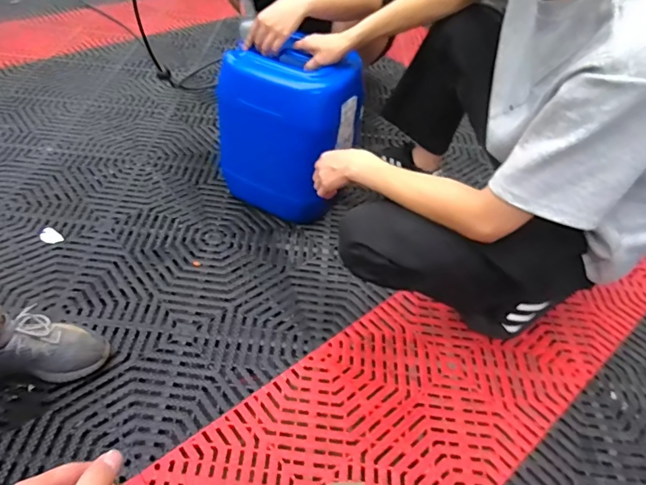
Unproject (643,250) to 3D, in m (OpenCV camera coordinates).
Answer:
(0.526, 0.014, 0.794)

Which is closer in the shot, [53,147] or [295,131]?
[295,131]

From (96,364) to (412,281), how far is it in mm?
641

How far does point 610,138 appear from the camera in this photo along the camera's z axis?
1.967 ft

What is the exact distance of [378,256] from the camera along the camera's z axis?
0.79 meters

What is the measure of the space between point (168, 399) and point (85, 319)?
0.28 meters

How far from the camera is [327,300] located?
112.4 cm

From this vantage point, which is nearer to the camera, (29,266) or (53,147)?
(29,266)

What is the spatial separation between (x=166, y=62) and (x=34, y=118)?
63.8 centimetres

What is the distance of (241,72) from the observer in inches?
42.22

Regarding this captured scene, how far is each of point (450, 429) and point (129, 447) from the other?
1.996 ft

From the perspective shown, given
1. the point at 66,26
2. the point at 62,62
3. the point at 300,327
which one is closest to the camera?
the point at 300,327

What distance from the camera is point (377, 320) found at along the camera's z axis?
1095 mm

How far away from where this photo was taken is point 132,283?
108.9 cm

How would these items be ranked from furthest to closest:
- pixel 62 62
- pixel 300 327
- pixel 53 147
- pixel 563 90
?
pixel 62 62 → pixel 53 147 → pixel 300 327 → pixel 563 90

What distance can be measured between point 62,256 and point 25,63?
1318 mm

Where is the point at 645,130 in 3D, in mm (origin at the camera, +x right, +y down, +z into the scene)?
(391, -136, 587)

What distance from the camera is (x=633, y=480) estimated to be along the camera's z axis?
2.970 feet

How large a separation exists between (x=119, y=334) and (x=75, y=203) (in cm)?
49.1

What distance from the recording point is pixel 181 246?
119.6 cm

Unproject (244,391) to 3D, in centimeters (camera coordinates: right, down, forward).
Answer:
(-15.9, 30.0, 92.6)

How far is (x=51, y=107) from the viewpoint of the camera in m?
1.65

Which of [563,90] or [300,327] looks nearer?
[563,90]
